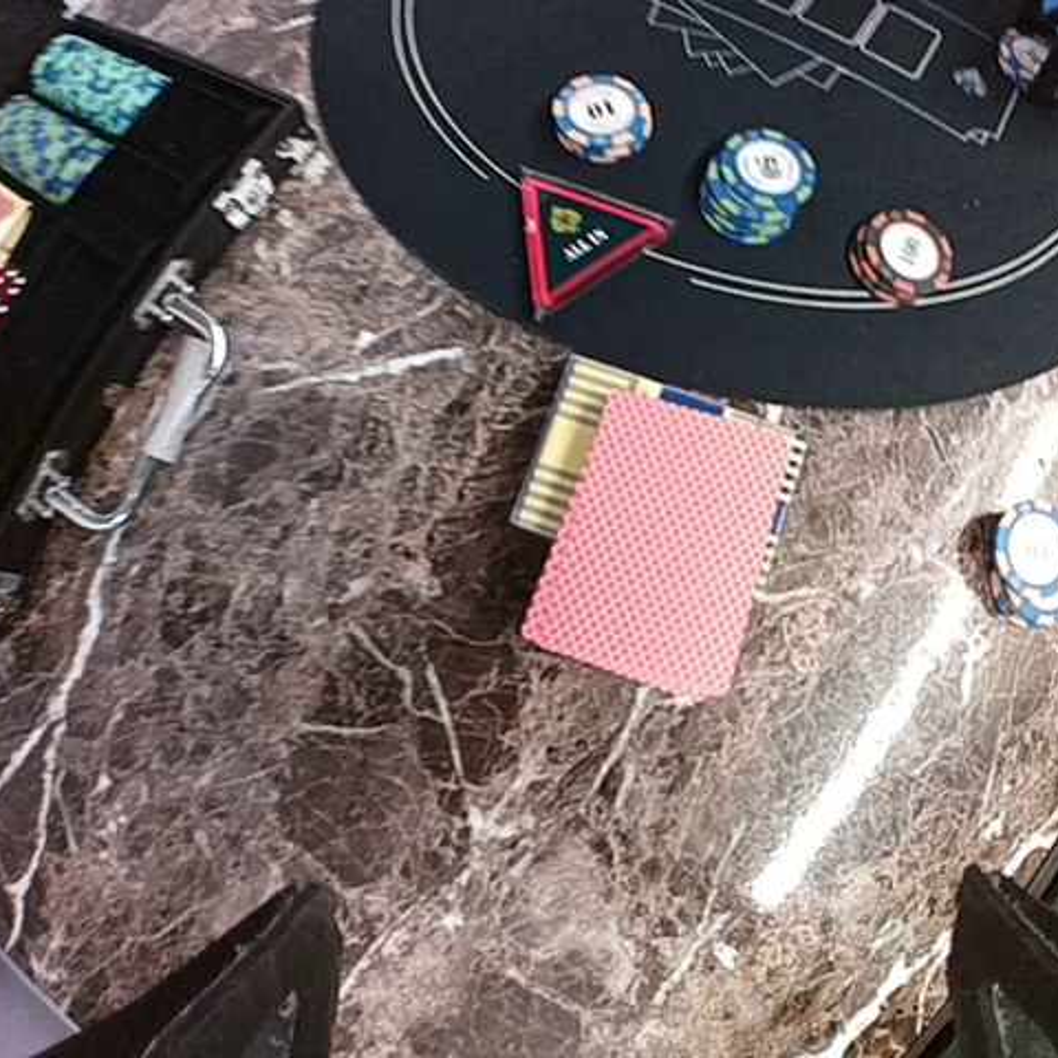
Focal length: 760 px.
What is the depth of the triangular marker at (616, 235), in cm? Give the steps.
True size ≈ 5.8 cm
Edge pixels: (528, 245), (671, 230)
Size in pixels = √((671 - 528)² + (245 - 230)²) = 144 px
Distance = focal length · true size / size in pixels = 760 · 5.8 / 144 = 30.6 cm
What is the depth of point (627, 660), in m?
0.239
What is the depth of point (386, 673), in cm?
27.0
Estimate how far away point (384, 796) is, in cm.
26.3
